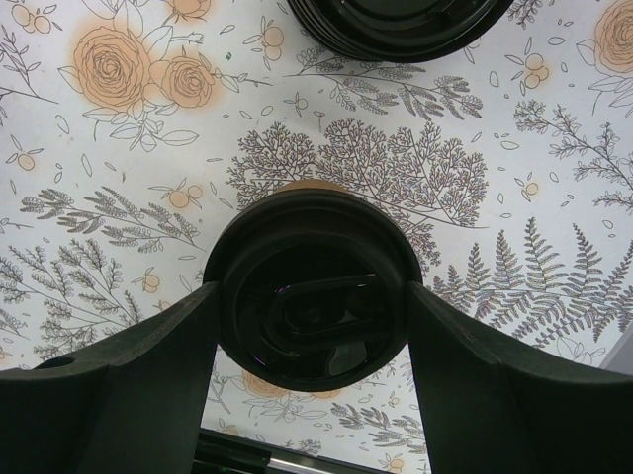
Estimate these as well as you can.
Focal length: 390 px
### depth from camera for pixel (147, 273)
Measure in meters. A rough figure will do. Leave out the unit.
0.25

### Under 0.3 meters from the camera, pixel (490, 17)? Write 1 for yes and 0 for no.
1

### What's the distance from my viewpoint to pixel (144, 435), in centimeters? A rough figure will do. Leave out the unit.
8

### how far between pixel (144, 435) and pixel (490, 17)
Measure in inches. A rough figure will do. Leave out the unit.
7

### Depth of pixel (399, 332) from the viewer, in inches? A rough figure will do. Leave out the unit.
6

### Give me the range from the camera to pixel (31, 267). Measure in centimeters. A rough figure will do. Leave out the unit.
25

